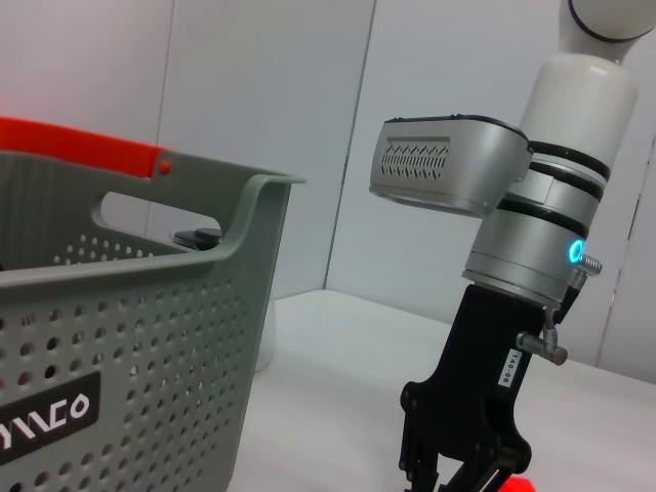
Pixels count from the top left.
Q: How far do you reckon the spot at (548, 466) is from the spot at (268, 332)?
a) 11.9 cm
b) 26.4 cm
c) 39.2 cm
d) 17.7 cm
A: b
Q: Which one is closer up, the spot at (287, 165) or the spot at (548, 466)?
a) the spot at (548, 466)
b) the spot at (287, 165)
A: a
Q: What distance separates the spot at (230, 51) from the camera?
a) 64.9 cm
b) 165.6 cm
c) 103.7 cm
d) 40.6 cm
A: a
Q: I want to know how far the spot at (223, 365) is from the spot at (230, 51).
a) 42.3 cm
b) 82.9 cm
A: a
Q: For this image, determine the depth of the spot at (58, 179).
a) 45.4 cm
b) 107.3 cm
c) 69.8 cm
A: a
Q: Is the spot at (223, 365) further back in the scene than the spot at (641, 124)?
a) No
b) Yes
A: a
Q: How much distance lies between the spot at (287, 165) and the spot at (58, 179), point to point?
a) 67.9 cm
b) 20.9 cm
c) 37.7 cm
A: c
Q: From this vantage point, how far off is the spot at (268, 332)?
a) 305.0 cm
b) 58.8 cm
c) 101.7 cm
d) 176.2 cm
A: b
